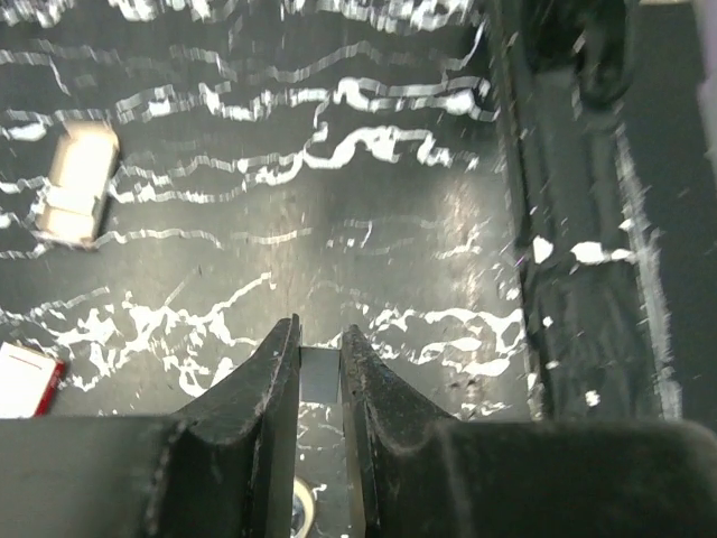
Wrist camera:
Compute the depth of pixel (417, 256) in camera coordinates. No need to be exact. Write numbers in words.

three hundred fifteen millimetres

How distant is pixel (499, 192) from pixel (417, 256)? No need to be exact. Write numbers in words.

sixty-nine millimetres

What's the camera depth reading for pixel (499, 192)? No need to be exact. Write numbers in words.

three hundred twenty-three millimetres

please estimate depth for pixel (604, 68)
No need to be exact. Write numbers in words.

three hundred thirty-six millimetres

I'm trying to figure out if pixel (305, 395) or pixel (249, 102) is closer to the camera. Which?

pixel (305, 395)

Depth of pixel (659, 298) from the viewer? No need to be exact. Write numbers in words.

three hundred four millimetres

